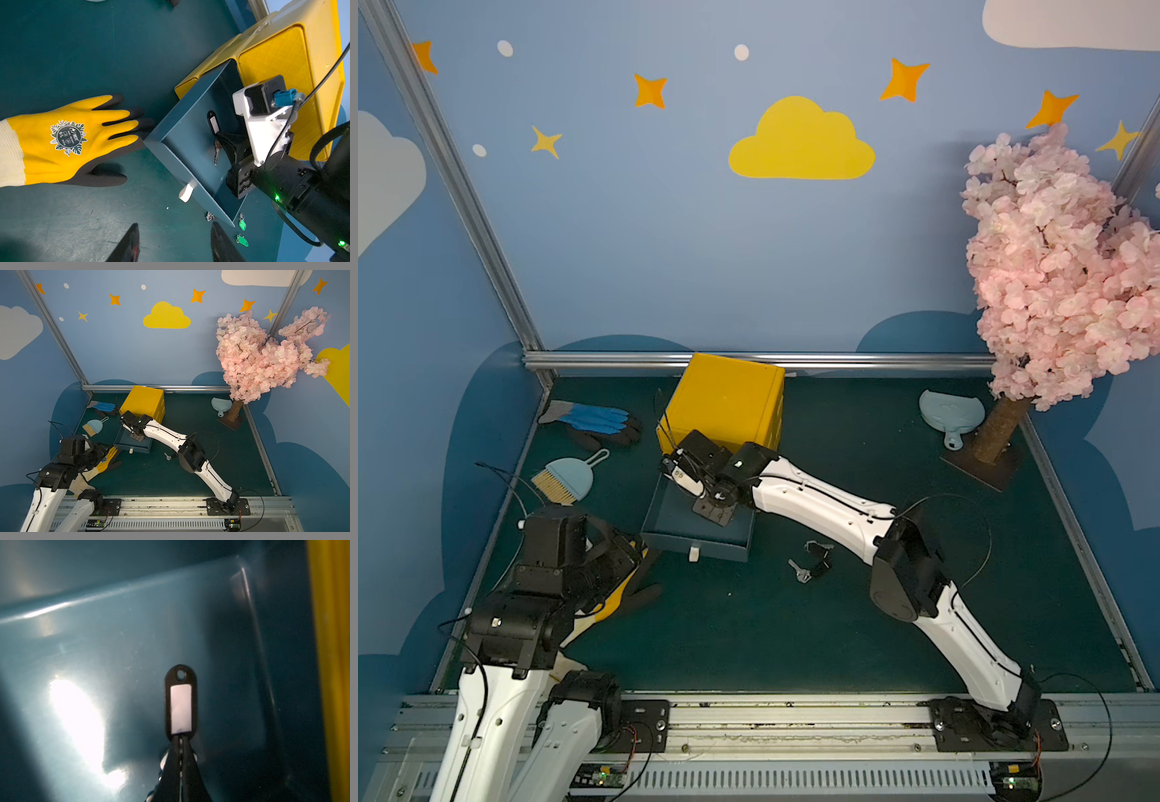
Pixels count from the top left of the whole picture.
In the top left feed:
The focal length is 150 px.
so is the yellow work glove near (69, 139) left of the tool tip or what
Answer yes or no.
yes

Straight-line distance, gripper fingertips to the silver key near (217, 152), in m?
0.196m

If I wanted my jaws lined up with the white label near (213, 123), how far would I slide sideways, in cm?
right 6.8cm

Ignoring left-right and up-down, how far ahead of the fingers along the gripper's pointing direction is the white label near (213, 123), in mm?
182mm

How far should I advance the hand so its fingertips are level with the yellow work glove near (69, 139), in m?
0.109m

